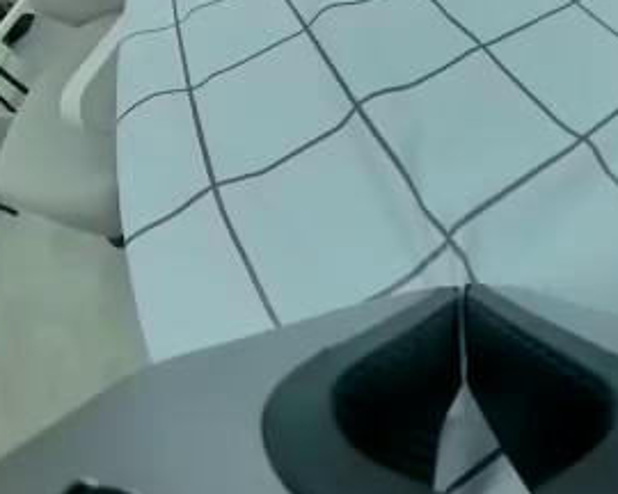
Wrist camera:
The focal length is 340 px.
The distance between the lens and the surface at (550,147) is 10 centimetres.
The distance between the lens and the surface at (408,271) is 11 centimetres.
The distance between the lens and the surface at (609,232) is 9 centimetres.
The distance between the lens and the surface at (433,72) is 13 centimetres.
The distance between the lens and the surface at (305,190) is 13 centimetres.
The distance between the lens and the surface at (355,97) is 14 centimetres.
